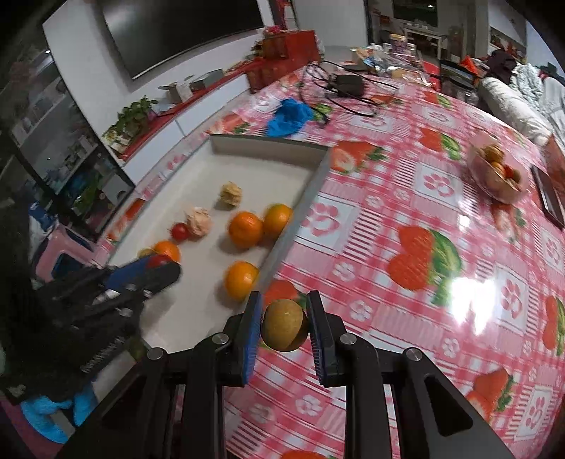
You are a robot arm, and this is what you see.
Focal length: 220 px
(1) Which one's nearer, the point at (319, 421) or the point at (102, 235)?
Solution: the point at (319, 421)
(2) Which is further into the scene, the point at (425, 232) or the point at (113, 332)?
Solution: the point at (425, 232)
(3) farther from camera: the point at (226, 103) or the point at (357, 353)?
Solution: the point at (226, 103)
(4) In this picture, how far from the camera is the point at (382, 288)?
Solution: 18.2 centimeters
